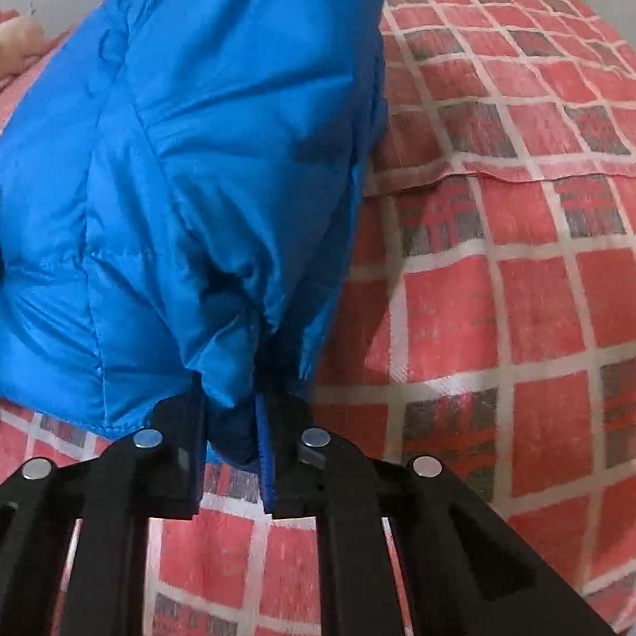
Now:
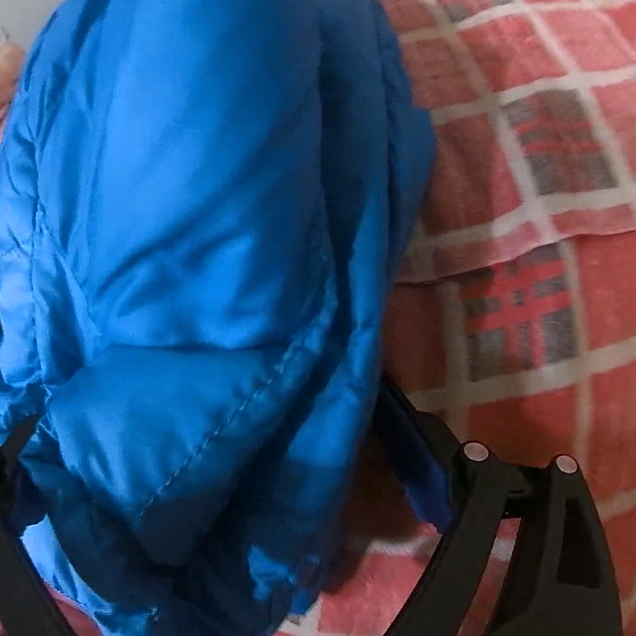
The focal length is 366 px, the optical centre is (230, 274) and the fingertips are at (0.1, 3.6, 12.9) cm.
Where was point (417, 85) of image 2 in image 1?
[384, 92]
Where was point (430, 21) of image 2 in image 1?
[400, 57]
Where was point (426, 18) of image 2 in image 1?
[398, 55]
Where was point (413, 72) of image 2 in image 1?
[382, 85]
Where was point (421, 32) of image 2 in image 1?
[393, 63]
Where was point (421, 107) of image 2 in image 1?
[385, 103]
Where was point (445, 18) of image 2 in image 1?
[410, 57]
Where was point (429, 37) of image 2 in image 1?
[397, 66]
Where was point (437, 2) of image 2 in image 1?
[408, 47]
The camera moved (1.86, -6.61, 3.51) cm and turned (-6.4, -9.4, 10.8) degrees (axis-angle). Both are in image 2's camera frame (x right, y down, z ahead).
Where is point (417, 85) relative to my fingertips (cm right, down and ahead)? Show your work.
Match in image 1: (384, 92)
Lens distortion: too large to triangulate
Depth by eye: about 11.4 cm
Right of the camera: about 7.2 cm
Down from the camera: about -7.3 cm
Offset = (right, down, depth) - fingertips = (7.2, -7.3, 11.4) - (0.1, 3.6, 12.9) = (7.1, -10.9, -1.5) cm
Would closing now pinch that exact spot? no
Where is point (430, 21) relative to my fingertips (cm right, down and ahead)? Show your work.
Match in image 1: (400, 57)
Lens distortion: too large to triangulate
Depth by eye: about 11.5 cm
Right of the camera: about 8.9 cm
Down from the camera: about -11.2 cm
Offset = (right, down, depth) - fingertips = (8.9, -11.2, 11.5) - (0.1, 3.6, 12.9) = (8.8, -14.8, -1.4) cm
Would closing now pinch that exact spot? no
